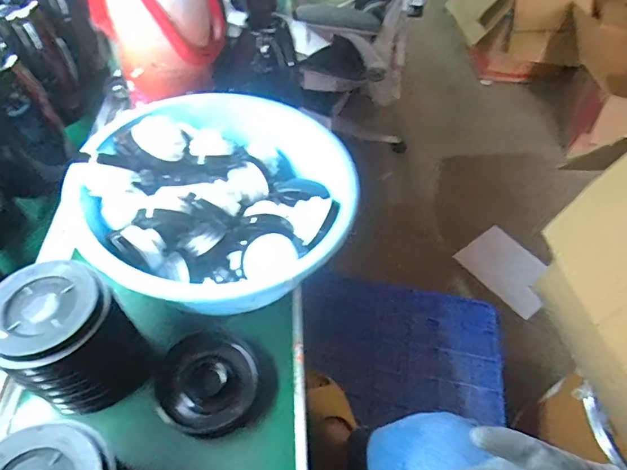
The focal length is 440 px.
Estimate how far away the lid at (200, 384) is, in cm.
54.8
